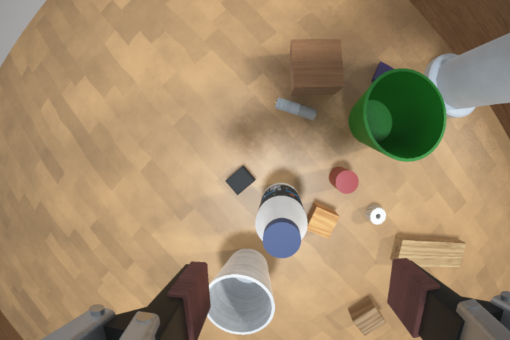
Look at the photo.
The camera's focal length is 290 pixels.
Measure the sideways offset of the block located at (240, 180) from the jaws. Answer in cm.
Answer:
That's 5.2 cm left.
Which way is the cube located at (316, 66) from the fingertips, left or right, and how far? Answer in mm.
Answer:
About 34 mm right, I think.
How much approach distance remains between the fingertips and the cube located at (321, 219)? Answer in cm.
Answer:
I'd say 22.9 cm.
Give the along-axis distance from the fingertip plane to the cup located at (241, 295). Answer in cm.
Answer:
About 23.1 cm along the axis.
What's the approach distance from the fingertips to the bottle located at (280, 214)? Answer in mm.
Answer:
About 131 mm along the axis.
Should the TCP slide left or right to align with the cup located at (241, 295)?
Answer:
Confirmed: left.
